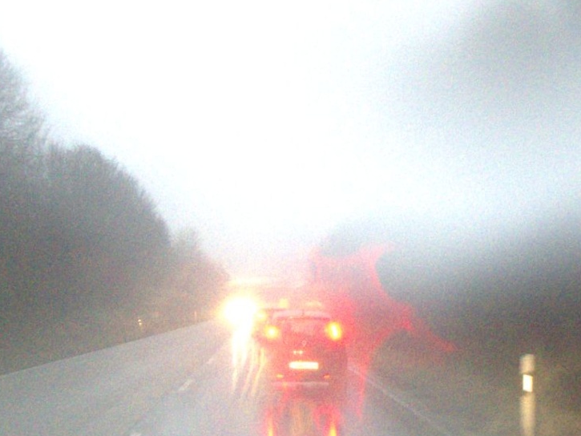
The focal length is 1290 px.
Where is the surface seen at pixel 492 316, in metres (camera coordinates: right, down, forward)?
(2.41, 1.12, 15.43)

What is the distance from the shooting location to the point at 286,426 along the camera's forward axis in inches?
895

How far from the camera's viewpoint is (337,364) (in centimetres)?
2272

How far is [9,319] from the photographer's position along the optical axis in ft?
159

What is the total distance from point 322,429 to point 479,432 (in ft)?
21.9

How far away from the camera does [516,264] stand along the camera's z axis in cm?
3997

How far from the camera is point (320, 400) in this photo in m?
22.8

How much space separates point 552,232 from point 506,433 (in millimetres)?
21724

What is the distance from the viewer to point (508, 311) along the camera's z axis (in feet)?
50.9

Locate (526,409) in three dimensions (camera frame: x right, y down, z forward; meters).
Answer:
(2.81, 2.17, 15.28)

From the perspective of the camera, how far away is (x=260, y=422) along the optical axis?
22713 millimetres

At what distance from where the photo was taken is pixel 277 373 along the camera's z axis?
22.8m

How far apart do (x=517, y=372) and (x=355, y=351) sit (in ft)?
24.1

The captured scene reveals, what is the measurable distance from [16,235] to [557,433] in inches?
1561

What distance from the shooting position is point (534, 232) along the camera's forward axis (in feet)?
120

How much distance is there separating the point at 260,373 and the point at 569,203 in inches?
744

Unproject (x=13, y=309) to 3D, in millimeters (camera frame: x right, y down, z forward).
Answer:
(-10243, 3228, 47557)
